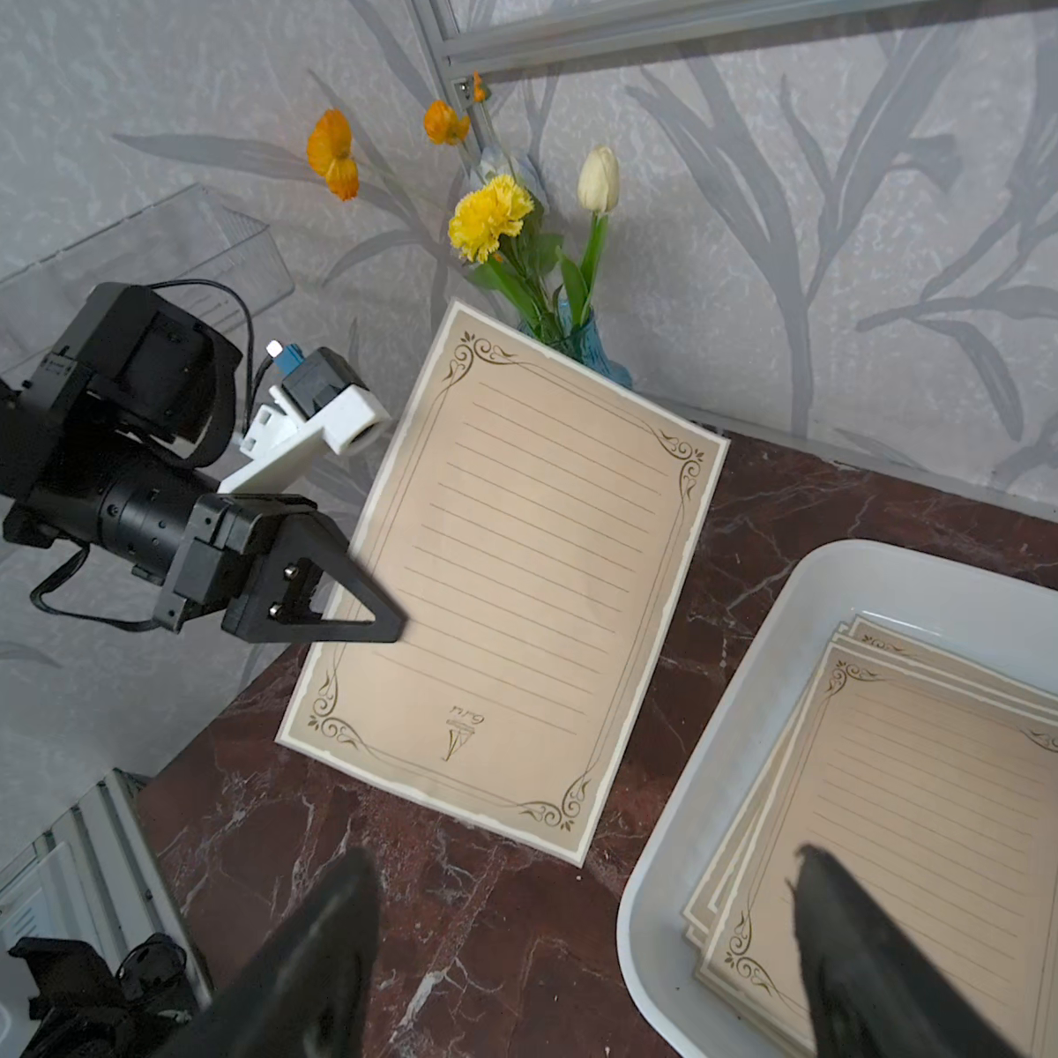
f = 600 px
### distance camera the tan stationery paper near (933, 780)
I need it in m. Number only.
0.420

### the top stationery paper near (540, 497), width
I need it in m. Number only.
0.180

